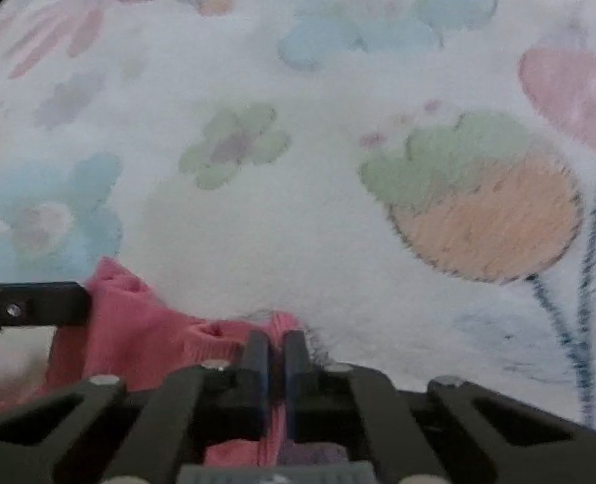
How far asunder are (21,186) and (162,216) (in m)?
0.172

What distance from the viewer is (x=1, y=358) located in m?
0.264

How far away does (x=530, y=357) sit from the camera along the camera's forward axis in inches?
6.18

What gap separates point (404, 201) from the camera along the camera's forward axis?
21.2 centimetres

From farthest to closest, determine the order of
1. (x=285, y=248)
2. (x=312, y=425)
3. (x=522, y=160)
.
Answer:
(x=285, y=248) → (x=522, y=160) → (x=312, y=425)

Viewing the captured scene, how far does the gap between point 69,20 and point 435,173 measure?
0.575m

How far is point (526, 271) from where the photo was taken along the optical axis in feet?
0.568

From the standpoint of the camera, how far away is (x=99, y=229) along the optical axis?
0.964 ft

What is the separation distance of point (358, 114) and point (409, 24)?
0.267ft

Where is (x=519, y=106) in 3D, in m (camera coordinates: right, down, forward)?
(0.104, -0.062, 0.216)

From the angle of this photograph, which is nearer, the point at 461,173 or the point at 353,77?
the point at 461,173

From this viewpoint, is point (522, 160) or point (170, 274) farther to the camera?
point (170, 274)

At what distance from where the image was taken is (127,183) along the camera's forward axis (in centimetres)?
30.8

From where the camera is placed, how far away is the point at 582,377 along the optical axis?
0.146 meters

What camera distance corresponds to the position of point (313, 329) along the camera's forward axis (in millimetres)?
196

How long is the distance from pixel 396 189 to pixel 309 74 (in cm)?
11.4

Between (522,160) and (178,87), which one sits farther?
(178,87)

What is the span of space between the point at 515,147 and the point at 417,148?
0.045m

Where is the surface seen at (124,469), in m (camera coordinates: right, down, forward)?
(-0.023, 0.031, 0.061)

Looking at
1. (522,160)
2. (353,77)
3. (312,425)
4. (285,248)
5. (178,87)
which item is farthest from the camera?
(178,87)

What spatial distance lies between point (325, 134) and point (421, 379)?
13.7 cm

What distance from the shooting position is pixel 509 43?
0.242m

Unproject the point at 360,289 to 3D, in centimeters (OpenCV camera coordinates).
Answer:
(2.5, 1.9, 19.8)
